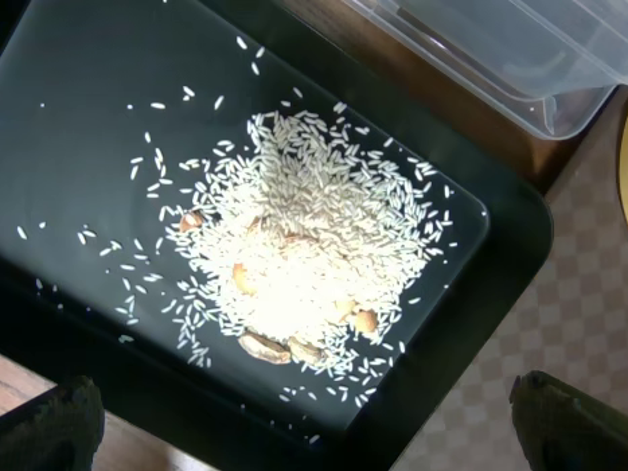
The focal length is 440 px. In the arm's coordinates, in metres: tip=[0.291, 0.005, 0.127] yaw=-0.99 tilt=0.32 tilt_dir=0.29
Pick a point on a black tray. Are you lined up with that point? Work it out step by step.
Black tray: pixel (88, 65)
Where the gripper would land: (279, 270)
Error right in the image ≈ -0.090 m
Error up in the image ≈ 0.098 m
Image right, in the arm's axes = (cos(yaw), sin(yaw)) = (cos(-0.99), sin(-0.99)) = (0.549, -0.836)
Image up, in the arm's axes = (-sin(yaw), cos(yaw)) = (0.836, 0.549)
Move = error right × image right + error up × image up = -0.090 × (0.549, -0.836) + 0.098 × (0.836, 0.549) = (0.033, 0.129) m
New position = tip + move = (0.291, 0.005) + (0.033, 0.129) = (0.324, 0.134) m
Length of the move = √(0.033² + 0.129²) = 0.133 m
Lined up (within 0.02 m)? 0.133 ≥ 0.02, so no
